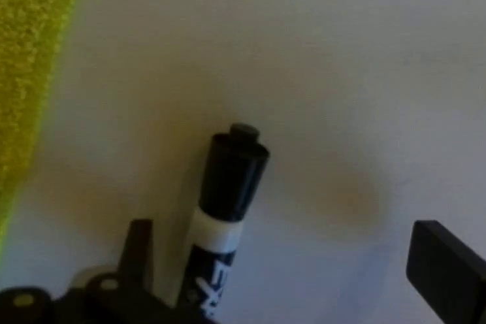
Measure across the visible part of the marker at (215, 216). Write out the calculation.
True size ≈ 1.6 cm
Edges: (195, 210), (242, 225)
Apparent size = √((242 − 195)² + (225 − 210)²) = 49 px
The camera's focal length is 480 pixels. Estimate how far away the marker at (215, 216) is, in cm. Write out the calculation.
Distance = focal length × true size ÷ apparent size = 480 × 1.6 ÷ 49 = 15.7 cm
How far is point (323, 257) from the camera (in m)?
0.182
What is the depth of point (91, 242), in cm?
17.3
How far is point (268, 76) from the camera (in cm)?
15.1
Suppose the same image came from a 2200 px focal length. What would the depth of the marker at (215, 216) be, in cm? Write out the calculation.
Distance = focal length × true size ÷ apparent size = 2200 × 1.6 ÷ 49 = 71.8 cm
